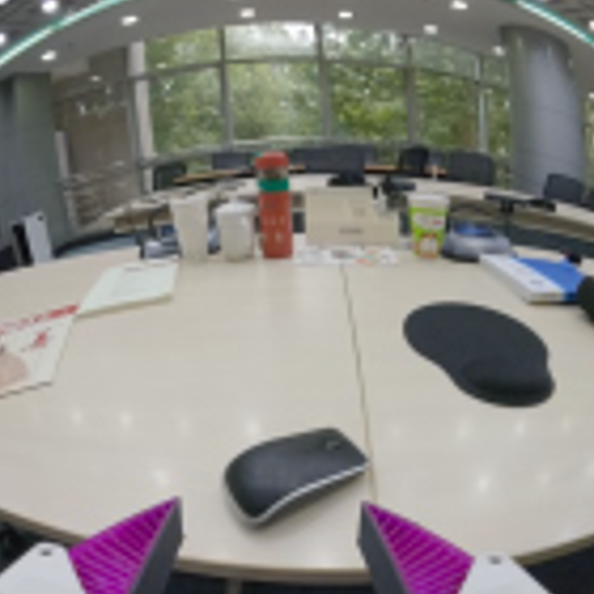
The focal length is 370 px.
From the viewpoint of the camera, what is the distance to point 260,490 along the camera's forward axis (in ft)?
0.75

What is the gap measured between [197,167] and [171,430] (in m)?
5.56

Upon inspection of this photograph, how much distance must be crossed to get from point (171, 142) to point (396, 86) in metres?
3.44

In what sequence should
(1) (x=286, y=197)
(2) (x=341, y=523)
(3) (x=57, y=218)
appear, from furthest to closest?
(3) (x=57, y=218) > (1) (x=286, y=197) > (2) (x=341, y=523)

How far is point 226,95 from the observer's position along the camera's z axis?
4852mm

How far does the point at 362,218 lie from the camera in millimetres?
861

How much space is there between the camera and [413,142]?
16.751 feet

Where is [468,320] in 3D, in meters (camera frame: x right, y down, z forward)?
(0.246, 0.024, 0.492)

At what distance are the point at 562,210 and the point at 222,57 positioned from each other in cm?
481.6

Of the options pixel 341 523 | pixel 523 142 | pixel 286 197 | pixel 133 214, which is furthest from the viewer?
pixel 523 142

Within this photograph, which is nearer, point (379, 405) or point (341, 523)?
point (341, 523)

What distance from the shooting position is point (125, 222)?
1973 mm

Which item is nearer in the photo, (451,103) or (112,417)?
(112,417)

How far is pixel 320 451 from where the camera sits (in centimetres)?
26.2

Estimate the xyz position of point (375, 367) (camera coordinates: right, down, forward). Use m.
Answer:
(0.088, 0.075, 0.401)

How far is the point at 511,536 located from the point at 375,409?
0.583ft

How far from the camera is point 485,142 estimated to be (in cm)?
494.2

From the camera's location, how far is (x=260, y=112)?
498.0 cm

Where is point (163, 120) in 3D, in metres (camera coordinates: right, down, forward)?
(-1.939, -2.795, 4.963)

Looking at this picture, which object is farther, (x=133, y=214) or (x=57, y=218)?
(x=57, y=218)

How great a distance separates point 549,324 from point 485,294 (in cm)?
13.2

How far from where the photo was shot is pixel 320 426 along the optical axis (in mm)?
317

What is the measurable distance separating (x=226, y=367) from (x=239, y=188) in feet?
6.05
